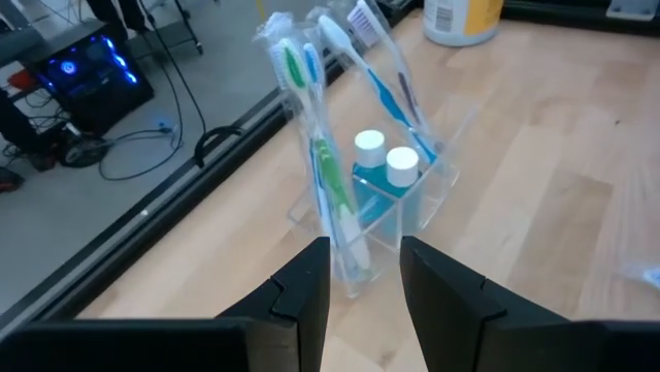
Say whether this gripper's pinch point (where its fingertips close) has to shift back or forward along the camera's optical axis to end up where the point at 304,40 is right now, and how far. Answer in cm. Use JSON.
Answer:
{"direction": "forward", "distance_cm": 9.9}

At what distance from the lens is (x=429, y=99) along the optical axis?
0.42 metres

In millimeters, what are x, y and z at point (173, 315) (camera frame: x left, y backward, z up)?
(136, -285, -108)

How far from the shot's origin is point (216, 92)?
2.13 meters

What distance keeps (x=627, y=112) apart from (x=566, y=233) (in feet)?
0.60

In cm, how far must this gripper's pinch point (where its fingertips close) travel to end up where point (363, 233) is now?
14.6

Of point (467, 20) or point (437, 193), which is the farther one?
point (467, 20)

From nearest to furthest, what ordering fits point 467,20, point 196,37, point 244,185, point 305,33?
point 305,33
point 244,185
point 467,20
point 196,37

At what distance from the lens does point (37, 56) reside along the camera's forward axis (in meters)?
1.76

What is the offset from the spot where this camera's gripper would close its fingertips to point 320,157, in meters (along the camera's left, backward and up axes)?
(0.018, -0.115, 0.040)

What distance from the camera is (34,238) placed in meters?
1.56

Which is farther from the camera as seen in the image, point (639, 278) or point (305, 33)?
point (639, 278)

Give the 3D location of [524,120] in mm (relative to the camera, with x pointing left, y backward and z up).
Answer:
(-213, -369, 76)

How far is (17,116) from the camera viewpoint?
173.6 centimetres

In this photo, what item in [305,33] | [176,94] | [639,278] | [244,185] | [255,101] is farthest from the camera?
[176,94]

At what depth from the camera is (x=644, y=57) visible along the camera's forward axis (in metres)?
0.40

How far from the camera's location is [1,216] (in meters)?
1.70

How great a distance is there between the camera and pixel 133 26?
8.146 ft

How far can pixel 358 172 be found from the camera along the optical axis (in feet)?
0.82

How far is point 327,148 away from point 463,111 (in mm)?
243

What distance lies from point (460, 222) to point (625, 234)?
12.8 centimetres

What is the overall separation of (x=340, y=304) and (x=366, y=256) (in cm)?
4.4

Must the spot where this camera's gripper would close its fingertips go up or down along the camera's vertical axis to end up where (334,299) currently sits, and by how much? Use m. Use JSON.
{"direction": "down", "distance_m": 0.071}

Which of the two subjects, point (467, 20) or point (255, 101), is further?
point (255, 101)

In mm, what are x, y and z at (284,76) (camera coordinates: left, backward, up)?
(31, -211, 71)

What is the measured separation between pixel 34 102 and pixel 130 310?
2545 millimetres

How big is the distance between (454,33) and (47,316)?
560mm
